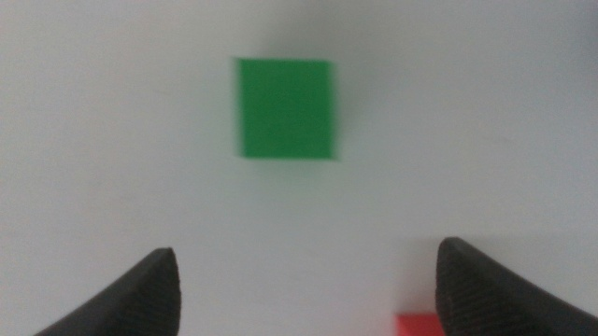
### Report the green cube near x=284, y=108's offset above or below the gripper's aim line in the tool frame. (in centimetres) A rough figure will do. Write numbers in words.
up two centimetres

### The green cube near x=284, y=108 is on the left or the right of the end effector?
left

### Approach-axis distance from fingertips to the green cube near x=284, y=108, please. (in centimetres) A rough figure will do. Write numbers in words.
eleven centimetres

